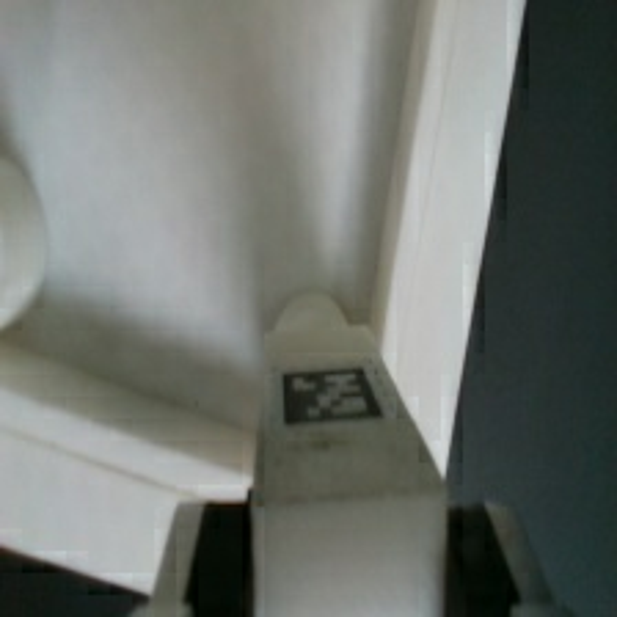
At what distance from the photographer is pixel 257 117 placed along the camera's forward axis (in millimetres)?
153

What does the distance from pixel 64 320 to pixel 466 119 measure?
140mm

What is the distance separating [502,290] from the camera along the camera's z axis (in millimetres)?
170

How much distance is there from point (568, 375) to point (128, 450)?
6.48 inches

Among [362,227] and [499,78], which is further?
[362,227]

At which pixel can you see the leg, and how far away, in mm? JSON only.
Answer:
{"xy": [334, 414], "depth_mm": 78}

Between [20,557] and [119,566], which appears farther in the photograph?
[20,557]

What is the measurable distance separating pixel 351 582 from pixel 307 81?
0.365 feet

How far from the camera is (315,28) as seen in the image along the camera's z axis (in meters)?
0.152

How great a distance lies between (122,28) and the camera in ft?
0.483

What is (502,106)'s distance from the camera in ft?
0.441

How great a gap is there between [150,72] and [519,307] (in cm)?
14.5

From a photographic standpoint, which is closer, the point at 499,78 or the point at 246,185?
the point at 499,78

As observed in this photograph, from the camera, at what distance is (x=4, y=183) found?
0.445 feet

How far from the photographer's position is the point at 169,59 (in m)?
0.149

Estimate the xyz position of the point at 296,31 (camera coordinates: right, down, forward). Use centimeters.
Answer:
(-0.6, -5.3, 15.2)

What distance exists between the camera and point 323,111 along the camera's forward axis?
15.4 centimetres

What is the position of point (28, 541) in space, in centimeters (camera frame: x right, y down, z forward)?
(-8.8, 4.1, 13.4)
